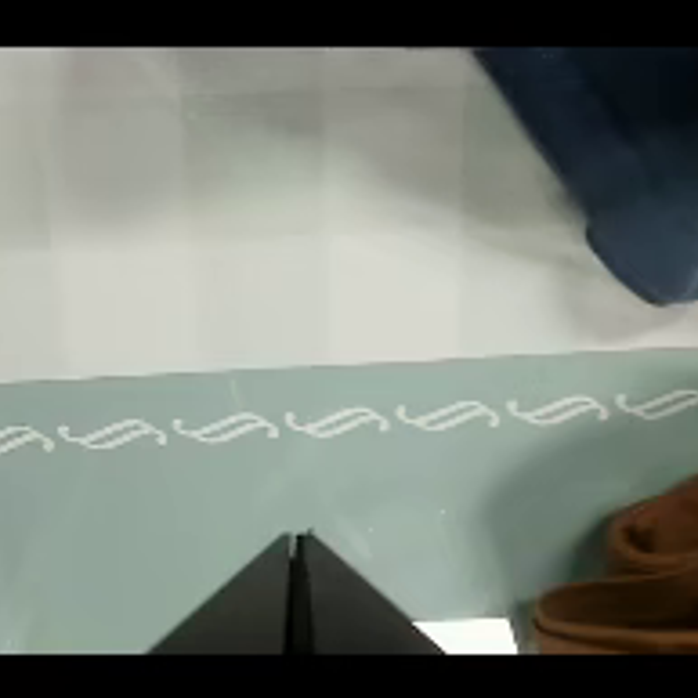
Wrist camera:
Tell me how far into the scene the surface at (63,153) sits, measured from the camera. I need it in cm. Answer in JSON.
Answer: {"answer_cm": 24.9}
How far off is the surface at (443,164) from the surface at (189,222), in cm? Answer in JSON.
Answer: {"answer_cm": 8.2}
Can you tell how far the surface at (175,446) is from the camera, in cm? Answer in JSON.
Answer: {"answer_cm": 28.0}
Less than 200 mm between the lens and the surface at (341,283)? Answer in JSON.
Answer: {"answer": false}
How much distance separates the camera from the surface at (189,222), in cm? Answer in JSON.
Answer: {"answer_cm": 26.1}
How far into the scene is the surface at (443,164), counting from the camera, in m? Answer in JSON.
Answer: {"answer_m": 0.267}
